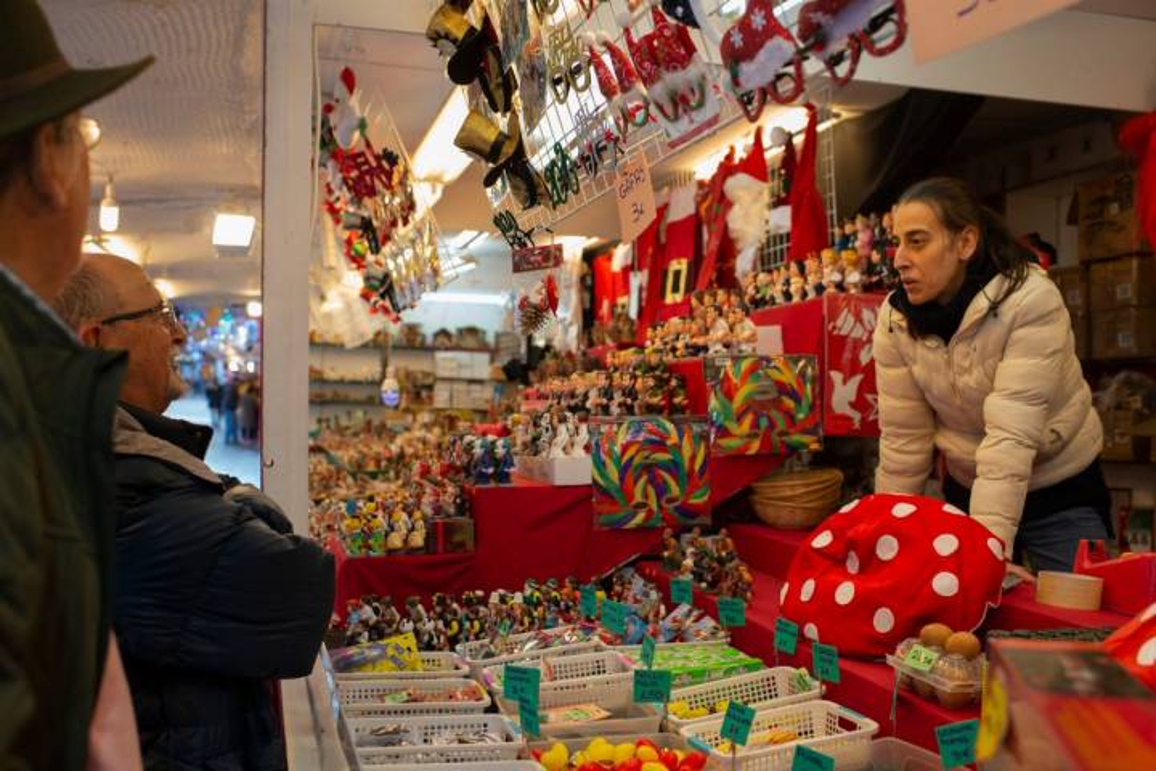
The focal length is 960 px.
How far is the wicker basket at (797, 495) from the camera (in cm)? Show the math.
Opposite edges: (749, 498), (842, 494)
Actual size ≈ 33.8 cm
Size in the image = √((842 − 749)² + (498 − 494)²) = 93 px
Distance = focal length × actual size / size in the image = 960 × 33.8 / 93 = 348.9 cm
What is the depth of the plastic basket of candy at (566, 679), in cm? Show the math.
Opposite edges: (483, 678), (632, 675)
Actual size ≈ 38.5 cm
Size in the image = √((632 − 483)² + (678 − 675)²) = 149 px
Distance = focal length × actual size / size in the image = 960 × 38.5 / 149 = 248.1 cm
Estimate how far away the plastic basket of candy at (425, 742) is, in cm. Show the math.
Opposite edges: (353, 748), (522, 740)
Actual size ≈ 37.4 cm
Size in the image = √((522 − 353)² + (748 − 740)²) = 169 px
Distance = focal length × actual size / size in the image = 960 × 37.4 / 169 = 212.4 cm
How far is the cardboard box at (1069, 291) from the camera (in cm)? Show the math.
Opposite edges: (1072, 265), (1072, 314)
Actual size ≈ 25.8 cm
Size in the image = 314 − 265 = 49 px
Distance = focal length × actual size / size in the image = 960 × 25.8 / 49 = 505.5 cm
